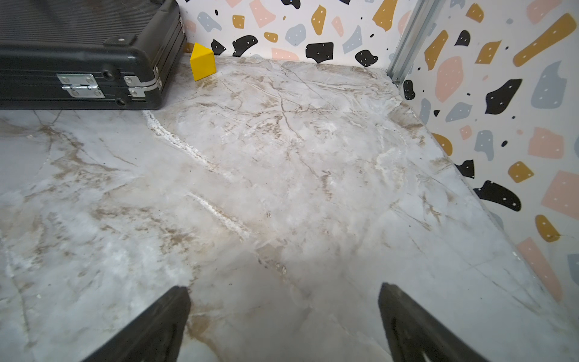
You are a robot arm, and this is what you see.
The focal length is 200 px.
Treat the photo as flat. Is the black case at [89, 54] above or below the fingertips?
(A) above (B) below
(A)
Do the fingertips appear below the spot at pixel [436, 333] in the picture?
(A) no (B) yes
(A)
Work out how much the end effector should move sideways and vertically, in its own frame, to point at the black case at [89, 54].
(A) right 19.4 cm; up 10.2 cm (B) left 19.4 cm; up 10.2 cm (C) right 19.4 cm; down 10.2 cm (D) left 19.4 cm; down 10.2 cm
(B)
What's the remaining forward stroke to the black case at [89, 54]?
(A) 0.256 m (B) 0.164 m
(B)
